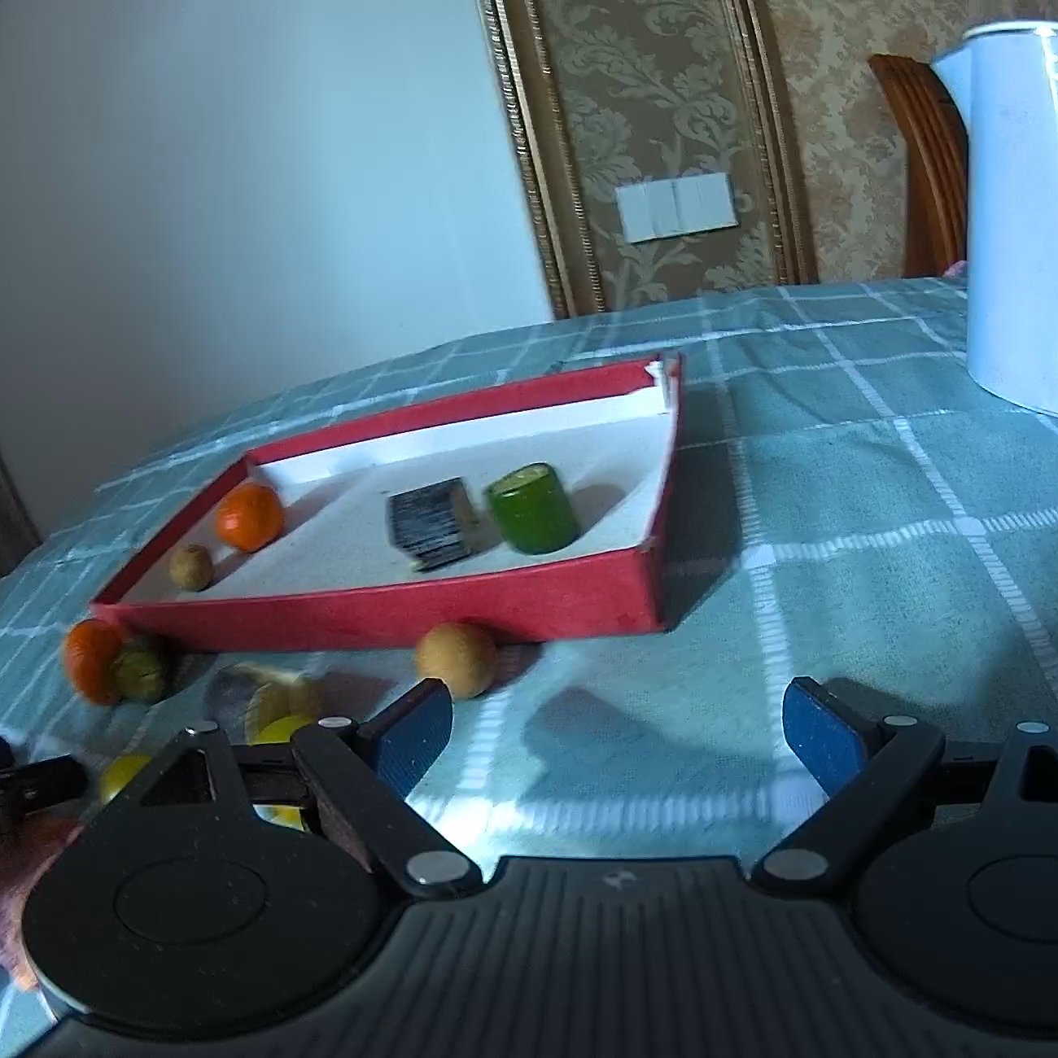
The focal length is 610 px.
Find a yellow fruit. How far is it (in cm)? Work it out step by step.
Location: (459, 655)
Opposite edges: (456, 623), (456, 700)
Size in the image = 700 - 623 = 77 px
True size ≈ 2.5 cm
Depth = focal length · true size / size in the image = 610 · 2.5 / 77 = 19.8 cm
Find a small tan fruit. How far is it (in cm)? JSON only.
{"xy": [192, 563], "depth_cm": 28.1}
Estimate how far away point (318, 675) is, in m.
0.216
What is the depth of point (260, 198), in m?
0.737
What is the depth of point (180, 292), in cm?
77.5
